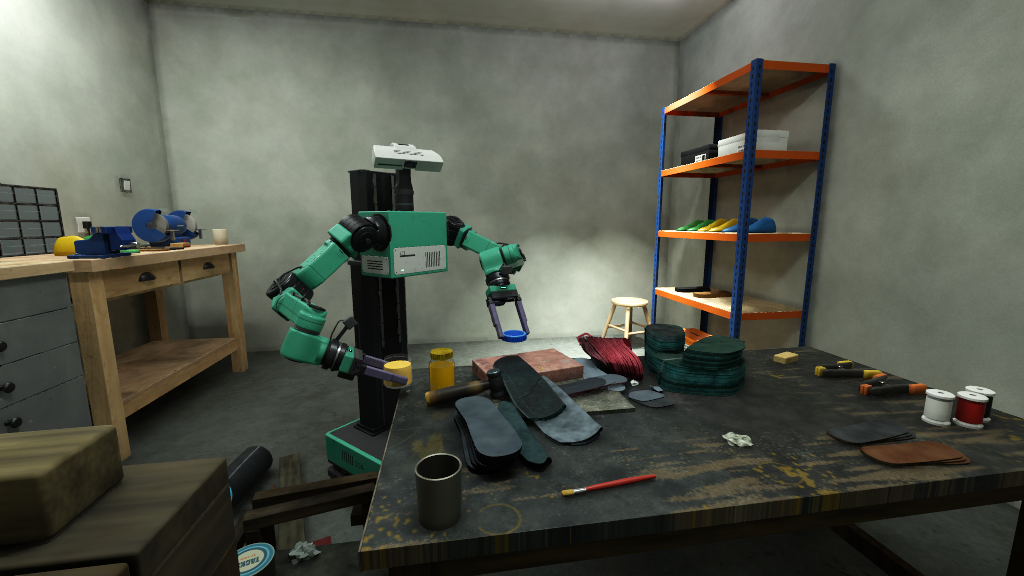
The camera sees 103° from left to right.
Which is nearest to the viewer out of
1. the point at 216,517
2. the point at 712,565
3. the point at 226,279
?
the point at 216,517

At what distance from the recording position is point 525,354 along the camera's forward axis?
1.145 m

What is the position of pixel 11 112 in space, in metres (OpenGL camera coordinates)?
(-2.320, 0.813, -1.906)

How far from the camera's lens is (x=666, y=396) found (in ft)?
3.189

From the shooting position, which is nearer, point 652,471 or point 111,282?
point 652,471

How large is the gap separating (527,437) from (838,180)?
2265 mm

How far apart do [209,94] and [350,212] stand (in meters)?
1.237

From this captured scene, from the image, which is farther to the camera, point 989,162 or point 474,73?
point 474,73

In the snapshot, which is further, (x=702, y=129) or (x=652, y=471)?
(x=702, y=129)

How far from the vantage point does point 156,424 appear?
2086 millimetres

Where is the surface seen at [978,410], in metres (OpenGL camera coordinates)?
(0.916, -0.241, -0.807)

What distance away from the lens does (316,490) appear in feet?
3.638

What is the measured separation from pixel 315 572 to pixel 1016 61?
8.746 ft

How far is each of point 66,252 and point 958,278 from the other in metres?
3.655

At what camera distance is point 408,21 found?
10.116 ft

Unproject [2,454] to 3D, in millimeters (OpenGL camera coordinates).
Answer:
(-252, -82, -204)

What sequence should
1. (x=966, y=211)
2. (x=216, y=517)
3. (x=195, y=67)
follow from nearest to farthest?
(x=216, y=517) → (x=966, y=211) → (x=195, y=67)

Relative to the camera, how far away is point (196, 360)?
2.322 meters

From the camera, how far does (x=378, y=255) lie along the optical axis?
51.35 inches

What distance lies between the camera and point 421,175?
3.270 metres

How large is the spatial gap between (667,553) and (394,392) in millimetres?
1058

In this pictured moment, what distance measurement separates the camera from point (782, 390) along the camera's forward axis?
39.58 inches

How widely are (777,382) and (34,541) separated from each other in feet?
4.124
